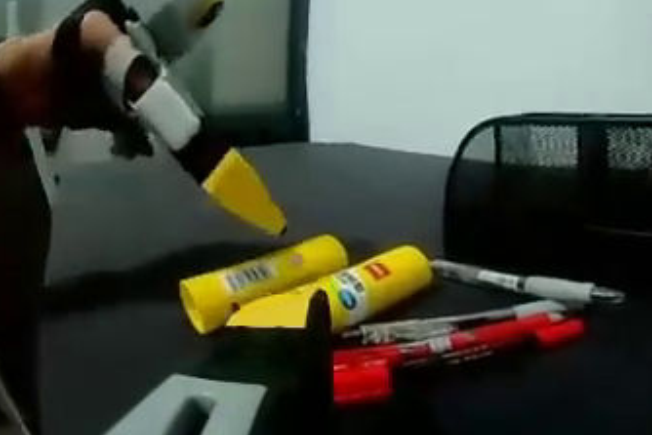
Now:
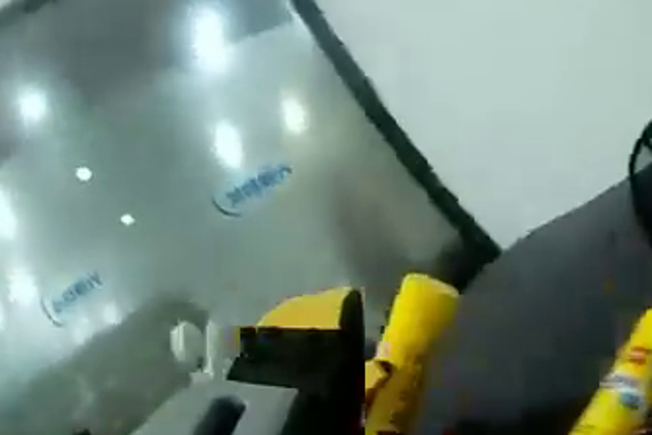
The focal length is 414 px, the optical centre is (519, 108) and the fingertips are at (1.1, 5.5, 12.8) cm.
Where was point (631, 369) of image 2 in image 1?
[363, 276]
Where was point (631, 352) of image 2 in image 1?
[372, 264]
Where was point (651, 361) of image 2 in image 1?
[390, 280]
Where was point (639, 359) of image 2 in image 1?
[375, 273]
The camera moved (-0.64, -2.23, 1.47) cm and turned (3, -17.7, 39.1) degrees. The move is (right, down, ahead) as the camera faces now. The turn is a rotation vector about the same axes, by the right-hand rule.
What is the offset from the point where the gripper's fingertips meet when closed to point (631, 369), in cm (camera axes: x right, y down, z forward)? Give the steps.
In image 1: (363, 276)
Lens distortion: too large to triangulate
Depth ≈ 16.6 cm
Right of the camera ≈ 5.4 cm
Down from the camera ≈ 12.7 cm
From the fingertips = (right, down, depth) − fingertips = (5.4, 12.7, 16.6) − (1.1, 5.5, 12.8) = (4.3, 7.2, 3.8) cm
Would closing now pinch that exact spot? no
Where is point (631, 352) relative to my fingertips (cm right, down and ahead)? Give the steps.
In image 1: (372, 264)
Lens distortion: too large to triangulate
Depth ≈ 17.8 cm
Right of the camera ≈ 5.7 cm
Down from the camera ≈ 12.4 cm
From the fingertips = (right, down, depth) − fingertips = (5.7, 12.4, 17.8) − (1.1, 5.5, 12.8) = (4.6, 6.9, 5.0) cm
Would closing now pinch that exact spot? no
